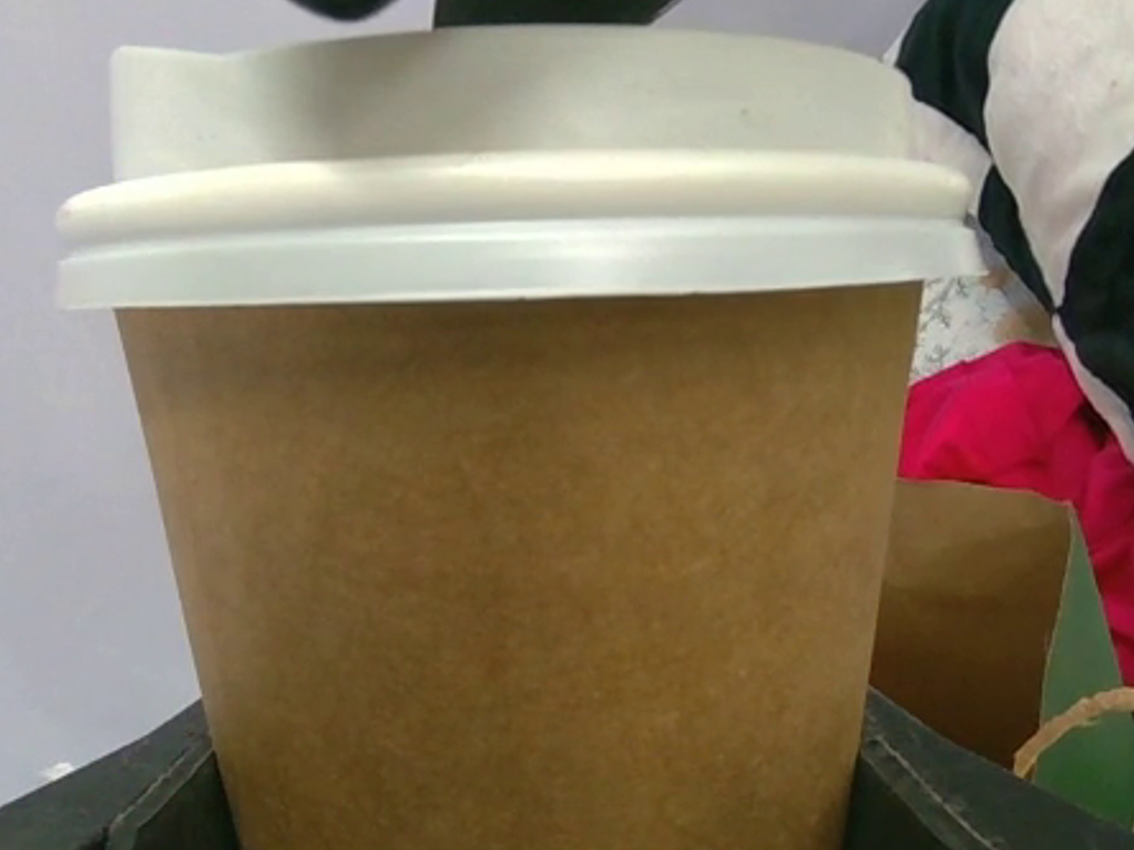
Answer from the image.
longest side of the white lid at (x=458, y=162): 0.064m.
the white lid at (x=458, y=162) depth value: 0.070m.
